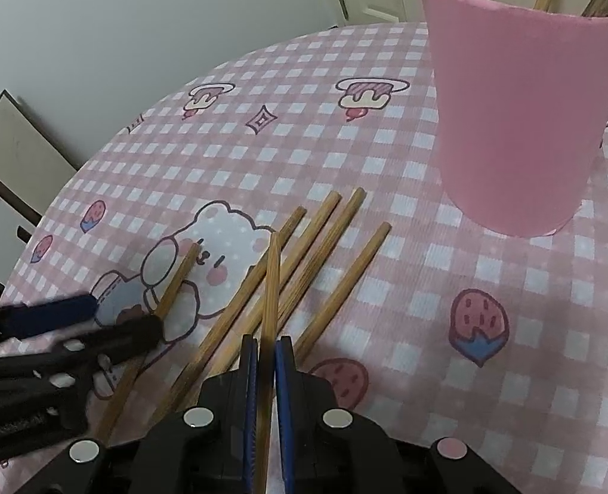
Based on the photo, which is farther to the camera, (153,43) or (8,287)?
(153,43)

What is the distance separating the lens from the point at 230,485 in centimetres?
6.2

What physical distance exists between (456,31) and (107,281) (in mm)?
230

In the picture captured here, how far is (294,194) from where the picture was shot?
0.205 metres

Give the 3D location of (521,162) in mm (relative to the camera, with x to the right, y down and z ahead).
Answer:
(82, -32, 119)

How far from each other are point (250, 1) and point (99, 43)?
63.6 centimetres

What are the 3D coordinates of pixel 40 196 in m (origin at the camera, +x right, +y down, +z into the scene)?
(-0.794, -0.161, 0.910)

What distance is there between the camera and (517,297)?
138mm

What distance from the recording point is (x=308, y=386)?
0.307 ft

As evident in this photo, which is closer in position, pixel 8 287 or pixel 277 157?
pixel 277 157

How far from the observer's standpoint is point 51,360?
0.096 metres

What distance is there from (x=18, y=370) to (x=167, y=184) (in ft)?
0.598

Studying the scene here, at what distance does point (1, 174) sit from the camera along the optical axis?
0.732 meters

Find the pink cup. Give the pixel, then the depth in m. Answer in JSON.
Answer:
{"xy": [519, 117], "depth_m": 0.103}

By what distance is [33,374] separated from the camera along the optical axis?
0.088 meters

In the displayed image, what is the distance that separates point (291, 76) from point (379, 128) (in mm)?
107

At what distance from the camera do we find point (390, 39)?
0.272 metres

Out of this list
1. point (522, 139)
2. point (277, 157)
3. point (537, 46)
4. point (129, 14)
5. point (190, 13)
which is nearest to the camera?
point (537, 46)
